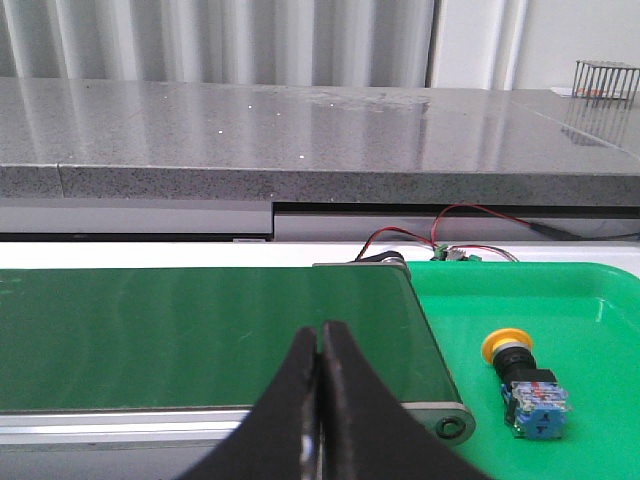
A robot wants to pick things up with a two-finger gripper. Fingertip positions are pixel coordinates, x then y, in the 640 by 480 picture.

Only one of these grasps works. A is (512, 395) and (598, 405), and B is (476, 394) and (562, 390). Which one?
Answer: B

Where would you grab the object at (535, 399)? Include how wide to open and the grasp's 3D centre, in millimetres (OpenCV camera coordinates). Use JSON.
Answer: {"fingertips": [[481, 398], [568, 401]], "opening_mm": 60, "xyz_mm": [146, 120, 348]}

